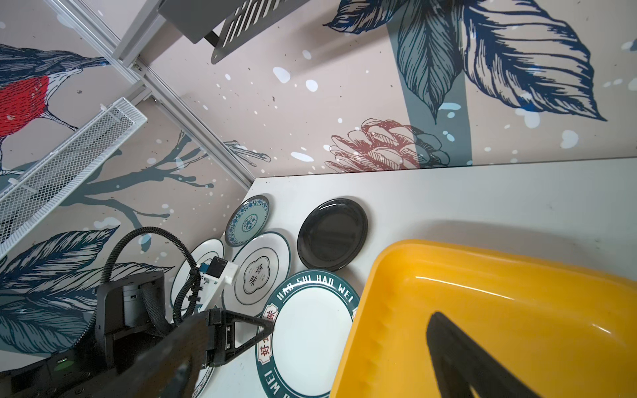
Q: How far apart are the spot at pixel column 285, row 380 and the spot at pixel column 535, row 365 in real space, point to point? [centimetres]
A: 30.7 cm or so.
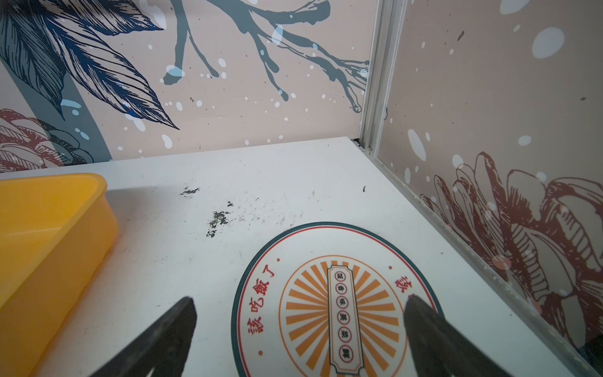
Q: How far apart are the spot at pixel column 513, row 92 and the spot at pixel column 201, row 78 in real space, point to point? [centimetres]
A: 47.0 cm or so.
